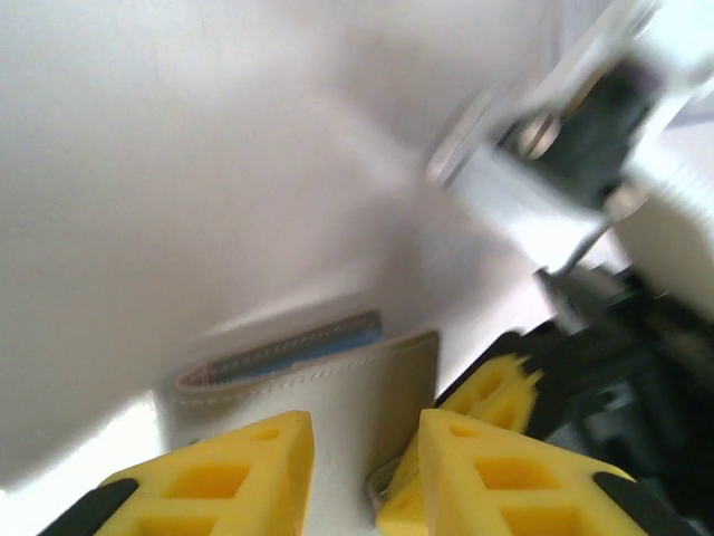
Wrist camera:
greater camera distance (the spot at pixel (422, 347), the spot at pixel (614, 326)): The spot at pixel (422, 347).
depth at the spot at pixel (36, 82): 82 millimetres.
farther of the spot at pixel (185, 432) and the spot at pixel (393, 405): The spot at pixel (393, 405).
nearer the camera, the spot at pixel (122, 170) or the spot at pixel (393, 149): The spot at pixel (122, 170).
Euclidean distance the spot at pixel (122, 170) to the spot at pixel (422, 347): 100 millimetres.
